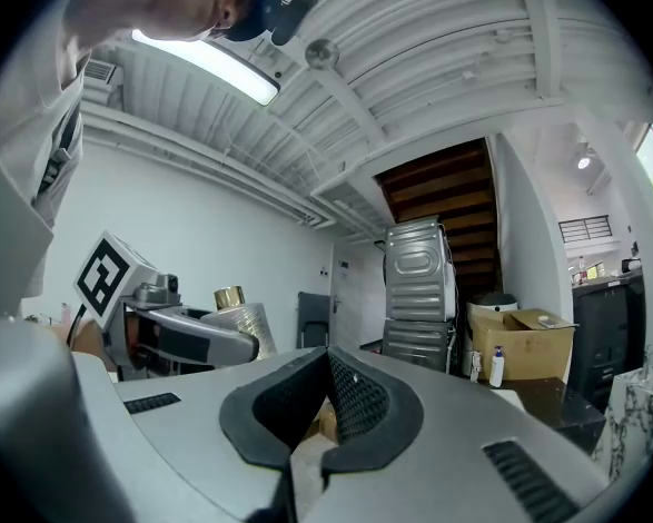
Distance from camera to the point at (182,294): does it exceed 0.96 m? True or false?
True
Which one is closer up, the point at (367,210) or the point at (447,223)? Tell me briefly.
The point at (447,223), I think.
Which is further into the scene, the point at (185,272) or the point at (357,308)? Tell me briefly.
Farther: the point at (357,308)
